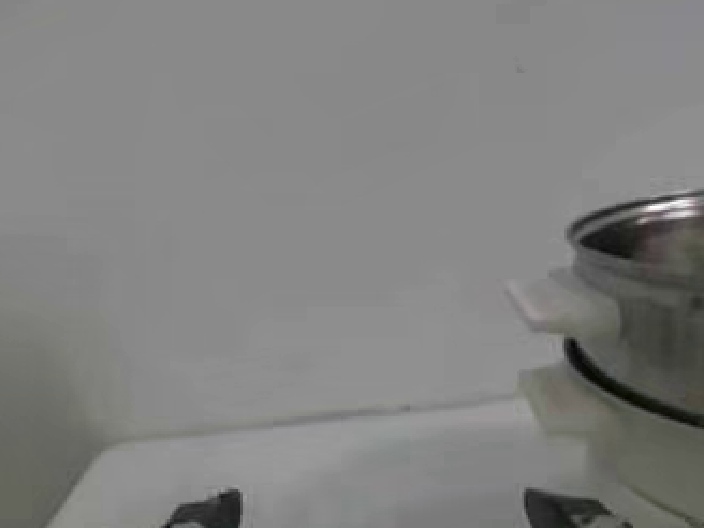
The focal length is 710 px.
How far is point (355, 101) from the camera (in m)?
0.644
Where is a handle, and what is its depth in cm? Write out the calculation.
Position in the image: (563, 308)
Edges: (514, 305), (617, 305)
Size in pixels = 617 - 514 = 103 px
Real size ≈ 5.3 cm
Distance from the camera = focal length * real size / size in pixels = 710 * 5.3 / 103 = 36.5 cm
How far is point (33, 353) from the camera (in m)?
0.711
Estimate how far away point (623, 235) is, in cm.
46.3
